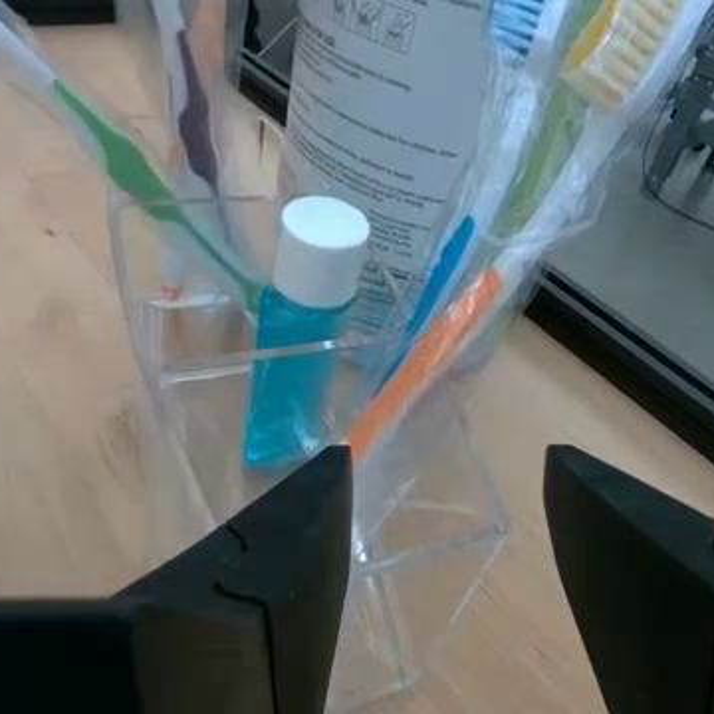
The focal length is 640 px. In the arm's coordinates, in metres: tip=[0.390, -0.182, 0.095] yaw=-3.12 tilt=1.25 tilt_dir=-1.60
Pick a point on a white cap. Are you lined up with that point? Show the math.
White cap: at (324, 246)
Where the gripper would land if lowered vertically: (372, 705)
Gap right in the picture ≈ -0.026 m
Gap up in the picture ≈ 0.065 m
Picture right, in the arm's axes = (cos(yaw), sin(yaw)) = (cos(-3.12), sin(-3.12)) = (-1.000, -0.022)
Picture up, in the arm's axes = (-sin(yaw), cos(yaw)) = (0.022, -1.000)
Move = gap right × picture right + gap up × picture up = -0.026 × (-1.000, -0.022) + 0.065 × (0.022, -1.000) = (0.027, -0.064) m
New position = tip + move = (0.390, -0.182) + (0.027, -0.064) = (0.417, -0.246) m
Length of the move = √(0.027² + (-0.064)²) = 0.069 m
Lined up (within 0.02 m)? 0.069 ≥ 0.02, so no
